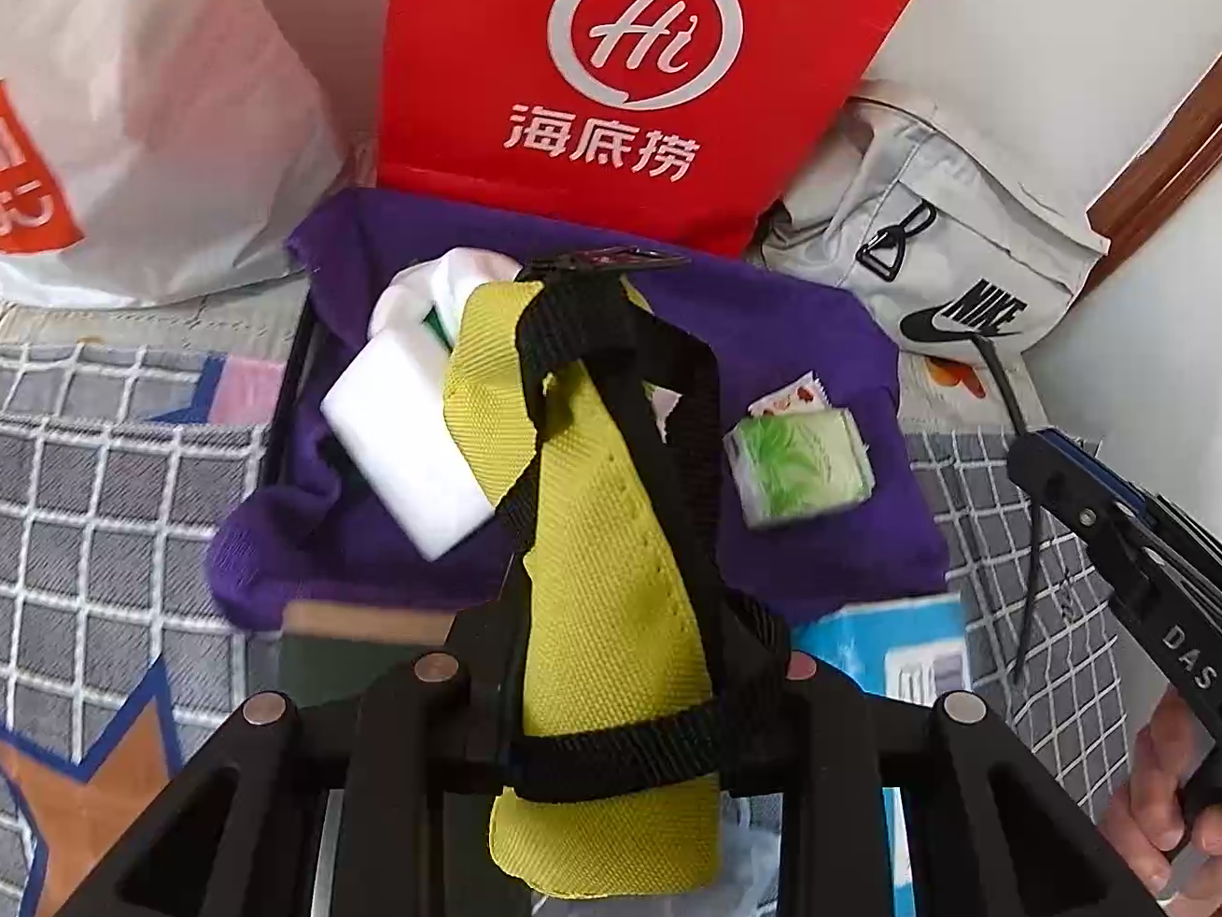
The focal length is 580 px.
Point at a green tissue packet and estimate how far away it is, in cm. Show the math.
Pixel: (799, 465)
Edge pixels: (788, 413), (812, 516)
Span in pixels = sqrt((812 - 788)^2 + (516 - 413)^2) = 106 px
Actual span: about 5.5 cm
Depth = focal length * actual span / span in pixels = 580 * 5.5 / 106 = 30.1 cm
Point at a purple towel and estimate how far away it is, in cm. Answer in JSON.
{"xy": [317, 532], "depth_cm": 20.3}
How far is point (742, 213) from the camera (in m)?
0.315
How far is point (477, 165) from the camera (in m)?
0.272
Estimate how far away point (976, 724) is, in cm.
6.0
